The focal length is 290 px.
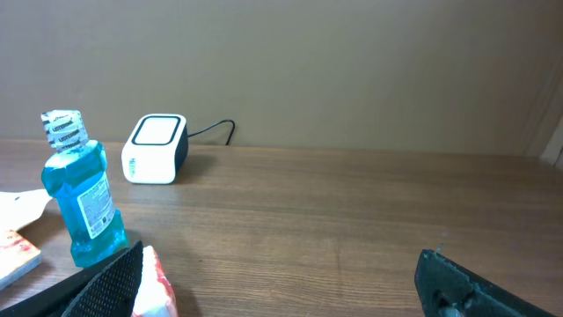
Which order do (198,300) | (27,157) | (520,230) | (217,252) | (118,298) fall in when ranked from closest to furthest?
1. (118,298)
2. (198,300)
3. (217,252)
4. (520,230)
5. (27,157)

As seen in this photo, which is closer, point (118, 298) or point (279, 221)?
point (118, 298)

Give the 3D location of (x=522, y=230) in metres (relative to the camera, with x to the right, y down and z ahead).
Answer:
(0.340, 0.101, 0.393)

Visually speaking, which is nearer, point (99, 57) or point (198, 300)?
point (198, 300)

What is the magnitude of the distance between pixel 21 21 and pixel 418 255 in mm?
803

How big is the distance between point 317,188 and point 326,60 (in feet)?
0.840

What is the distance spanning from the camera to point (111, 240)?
1.084 feet

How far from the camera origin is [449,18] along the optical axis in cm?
51.4

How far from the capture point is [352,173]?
1.744 feet

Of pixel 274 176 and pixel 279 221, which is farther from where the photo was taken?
pixel 274 176

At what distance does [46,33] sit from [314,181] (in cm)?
60.2

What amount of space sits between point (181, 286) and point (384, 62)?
51.4 cm

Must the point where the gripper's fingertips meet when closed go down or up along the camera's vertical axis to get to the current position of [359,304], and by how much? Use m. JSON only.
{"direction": "down", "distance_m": 0.113}

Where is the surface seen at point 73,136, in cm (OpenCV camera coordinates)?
(-20.1, -2.0, 27.6)

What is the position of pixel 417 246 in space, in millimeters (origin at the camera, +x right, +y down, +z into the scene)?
(177, 113, 361)

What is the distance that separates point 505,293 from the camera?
65 mm

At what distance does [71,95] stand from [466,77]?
82.3 centimetres

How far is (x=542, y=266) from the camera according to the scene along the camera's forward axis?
0.335 m

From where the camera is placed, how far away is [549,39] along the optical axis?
52.1 centimetres

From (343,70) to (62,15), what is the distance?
1.820ft

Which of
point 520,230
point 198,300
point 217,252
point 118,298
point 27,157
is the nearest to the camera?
point 118,298

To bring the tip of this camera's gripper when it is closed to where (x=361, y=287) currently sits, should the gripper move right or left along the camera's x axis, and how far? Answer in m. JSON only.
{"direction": "right", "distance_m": 0.089}

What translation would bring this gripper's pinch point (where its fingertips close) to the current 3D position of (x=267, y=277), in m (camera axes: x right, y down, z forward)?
(-0.012, 0.098, 0.220)

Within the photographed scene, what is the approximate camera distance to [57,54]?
57.8cm

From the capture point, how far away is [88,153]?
28.6 cm

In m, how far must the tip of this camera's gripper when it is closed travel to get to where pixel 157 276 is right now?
0.203

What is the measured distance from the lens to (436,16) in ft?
1.687
